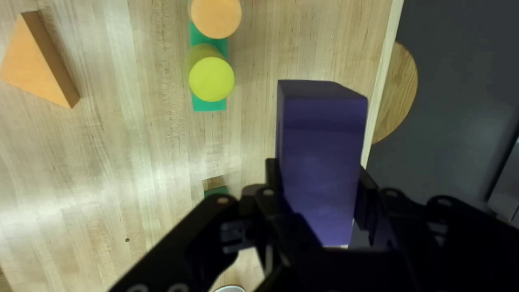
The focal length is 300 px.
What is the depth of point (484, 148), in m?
2.08
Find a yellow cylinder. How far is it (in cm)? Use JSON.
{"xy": [212, 78], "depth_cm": 24.7}
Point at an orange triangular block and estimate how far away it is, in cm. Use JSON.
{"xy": [36, 61], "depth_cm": 31.2}
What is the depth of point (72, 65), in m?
0.36
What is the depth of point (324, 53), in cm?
42.9
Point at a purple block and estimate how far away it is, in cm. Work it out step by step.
Pixel: (322, 162)
Edges: (278, 162), (360, 164)
Size in pixels = sqrt((360 - 278)**2 + (164 - 162)**2) = 82 px
True size ~ 4.1 cm
Distance from the camera = focal length * true size / size in pixels = 300 * 4.1 / 82 = 15.0 cm
